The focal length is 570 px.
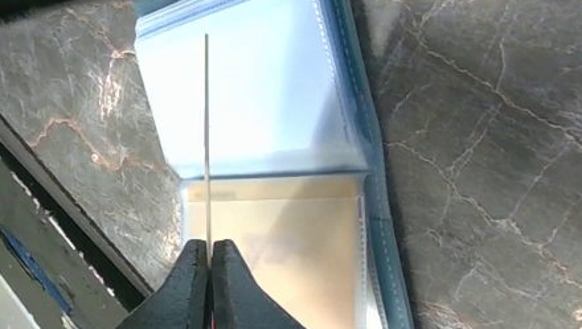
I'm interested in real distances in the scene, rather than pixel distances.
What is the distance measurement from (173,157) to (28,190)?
0.183 meters

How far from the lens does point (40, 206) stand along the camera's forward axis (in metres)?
0.364

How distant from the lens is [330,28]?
6.94 inches

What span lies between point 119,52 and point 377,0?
0.136 m

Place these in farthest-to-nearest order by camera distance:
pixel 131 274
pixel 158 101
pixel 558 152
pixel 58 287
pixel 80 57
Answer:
pixel 58 287, pixel 131 274, pixel 80 57, pixel 158 101, pixel 558 152

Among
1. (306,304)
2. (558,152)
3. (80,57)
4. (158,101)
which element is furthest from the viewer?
(80,57)

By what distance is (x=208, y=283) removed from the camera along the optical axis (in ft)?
0.360

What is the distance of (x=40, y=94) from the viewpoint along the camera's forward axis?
0.323 meters

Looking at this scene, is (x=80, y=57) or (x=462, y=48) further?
(x=80, y=57)

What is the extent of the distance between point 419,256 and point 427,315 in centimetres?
2.1

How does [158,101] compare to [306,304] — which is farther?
[158,101]

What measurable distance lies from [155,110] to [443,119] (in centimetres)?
12.0

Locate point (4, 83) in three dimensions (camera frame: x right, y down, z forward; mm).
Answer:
(-184, -52, 347)

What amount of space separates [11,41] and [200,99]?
0.177 meters

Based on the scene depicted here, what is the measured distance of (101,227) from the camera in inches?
12.61

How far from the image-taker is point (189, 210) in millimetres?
244

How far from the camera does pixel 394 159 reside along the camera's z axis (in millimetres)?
189

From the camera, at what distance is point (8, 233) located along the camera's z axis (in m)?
0.404

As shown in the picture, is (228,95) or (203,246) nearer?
(203,246)

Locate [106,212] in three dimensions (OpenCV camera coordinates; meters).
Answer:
(-0.105, 0.027, 0.312)

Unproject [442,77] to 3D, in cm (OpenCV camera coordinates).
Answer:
(4.3, -2.5, 17.2)

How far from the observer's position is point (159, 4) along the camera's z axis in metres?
0.233

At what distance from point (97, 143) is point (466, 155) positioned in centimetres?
19.8
